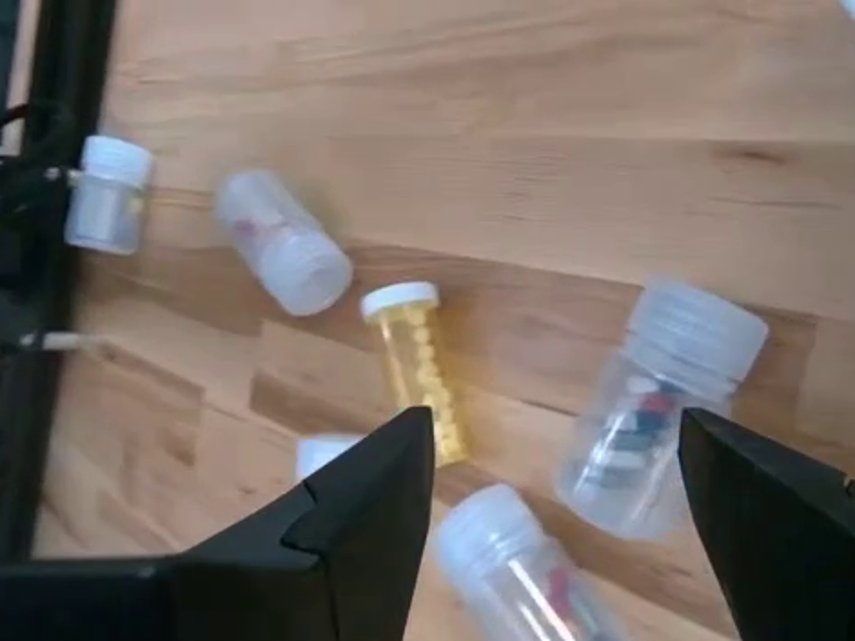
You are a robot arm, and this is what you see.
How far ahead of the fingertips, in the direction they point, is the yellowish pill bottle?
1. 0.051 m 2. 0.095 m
2.
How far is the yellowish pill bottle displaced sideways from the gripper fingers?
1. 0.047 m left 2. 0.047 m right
1.
